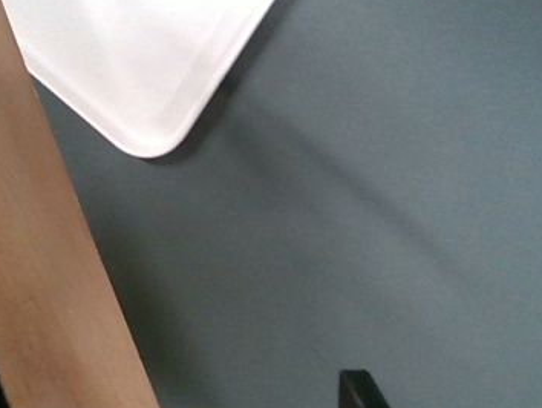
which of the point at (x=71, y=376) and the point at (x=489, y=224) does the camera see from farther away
The point at (x=489, y=224)
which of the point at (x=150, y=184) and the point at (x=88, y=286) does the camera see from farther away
The point at (x=150, y=184)
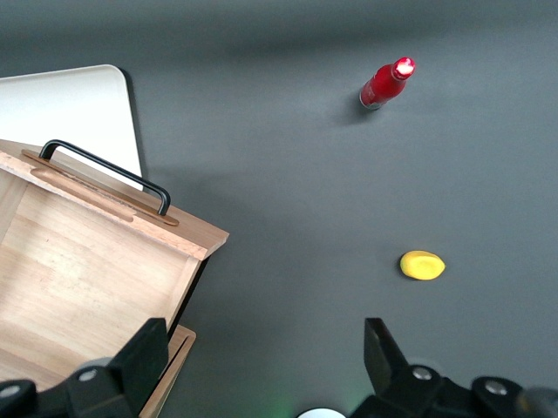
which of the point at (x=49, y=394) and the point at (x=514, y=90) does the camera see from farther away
The point at (x=514, y=90)
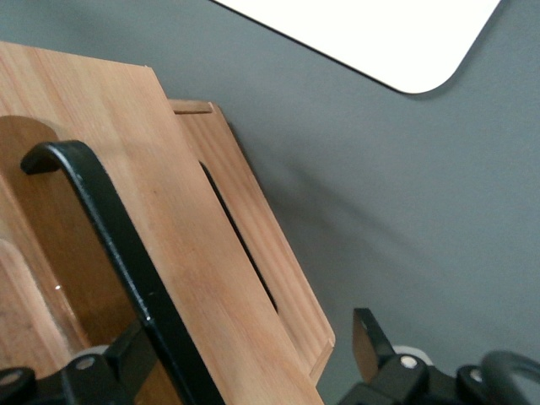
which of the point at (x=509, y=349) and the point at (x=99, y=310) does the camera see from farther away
The point at (x=509, y=349)
